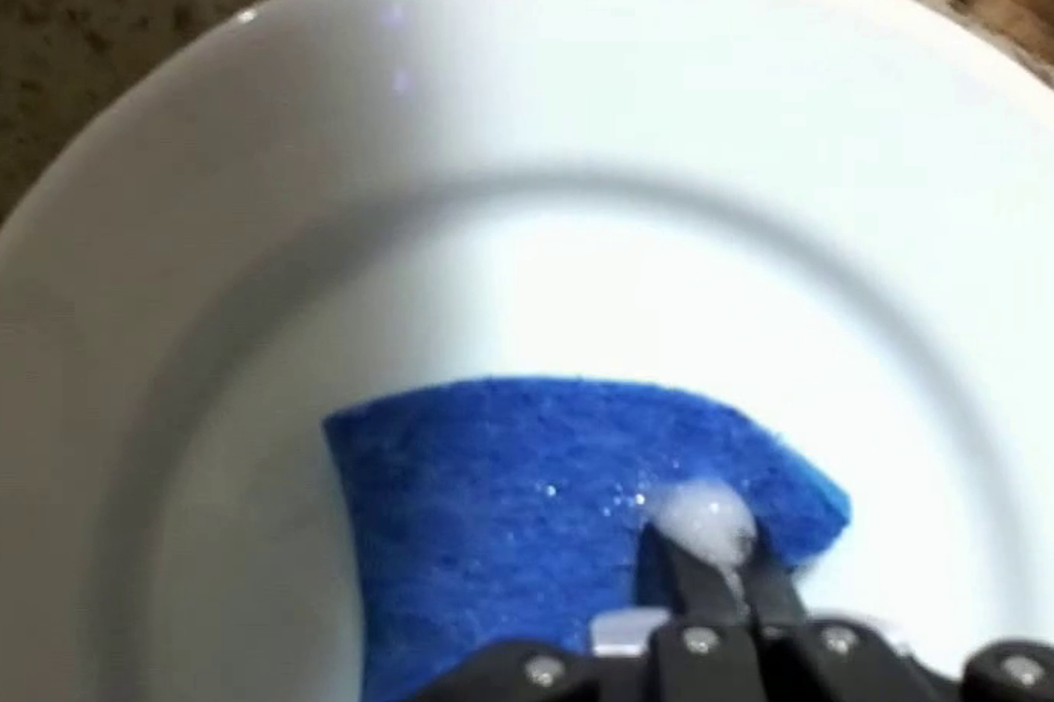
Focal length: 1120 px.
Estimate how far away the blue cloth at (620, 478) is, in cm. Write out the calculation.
Physical span ≈ 6.9 cm
Endpoints: (357, 564), (769, 430)
Span in pixels = √((769 − 357)² + (564 − 430)²) = 433 px
Depth = focal length × physical span ÷ span in pixels = 1120 × 6.9 ÷ 433 = 17.8 cm
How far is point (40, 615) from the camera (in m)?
0.178
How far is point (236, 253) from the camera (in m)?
0.174
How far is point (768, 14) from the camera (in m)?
0.166
